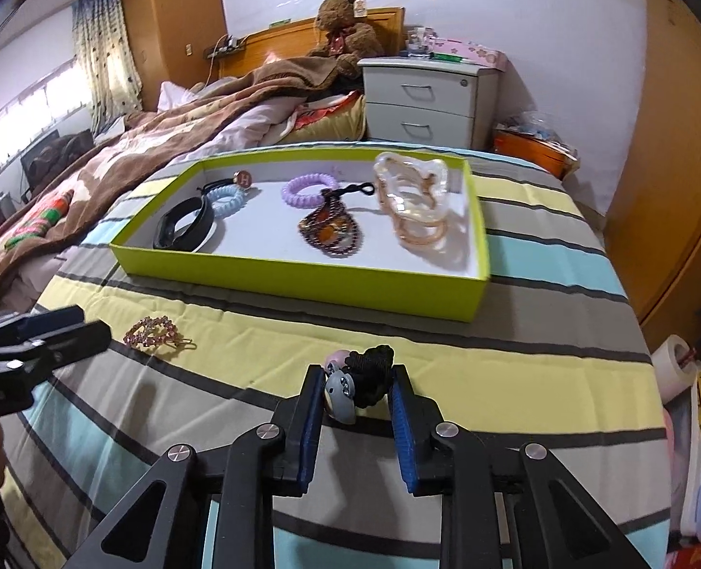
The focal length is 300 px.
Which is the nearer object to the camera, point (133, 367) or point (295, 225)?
point (133, 367)

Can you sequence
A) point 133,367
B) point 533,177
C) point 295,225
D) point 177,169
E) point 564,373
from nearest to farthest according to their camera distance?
point 564,373 < point 133,367 < point 295,225 < point 533,177 < point 177,169

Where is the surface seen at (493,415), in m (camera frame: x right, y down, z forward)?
(0.066, 0.059, 0.115)

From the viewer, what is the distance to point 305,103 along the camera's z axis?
0.879m

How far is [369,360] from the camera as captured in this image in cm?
10.8

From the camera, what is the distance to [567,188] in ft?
3.366

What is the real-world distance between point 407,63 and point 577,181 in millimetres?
893

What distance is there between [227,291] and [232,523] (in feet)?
0.516

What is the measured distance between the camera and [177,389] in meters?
0.135

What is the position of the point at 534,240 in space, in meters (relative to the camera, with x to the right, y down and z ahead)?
(0.142, -0.036, 0.197)

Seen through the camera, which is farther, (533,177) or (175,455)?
(533,177)

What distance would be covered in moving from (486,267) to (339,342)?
3.28 inches

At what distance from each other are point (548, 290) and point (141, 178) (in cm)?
74.6

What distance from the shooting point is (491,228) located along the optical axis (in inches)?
8.25

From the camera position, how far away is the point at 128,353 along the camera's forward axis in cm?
15.2

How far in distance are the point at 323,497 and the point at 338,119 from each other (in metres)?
1.028

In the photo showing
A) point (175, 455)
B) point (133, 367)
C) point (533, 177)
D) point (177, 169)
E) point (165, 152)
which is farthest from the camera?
point (165, 152)

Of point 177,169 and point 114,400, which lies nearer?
point 114,400

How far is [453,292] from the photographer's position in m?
0.137

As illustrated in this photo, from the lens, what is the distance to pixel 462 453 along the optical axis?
0.207 ft

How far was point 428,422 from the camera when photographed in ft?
0.257

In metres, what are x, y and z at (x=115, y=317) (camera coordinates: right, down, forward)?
(-0.182, 0.023, 0.175)

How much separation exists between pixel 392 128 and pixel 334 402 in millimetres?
1026
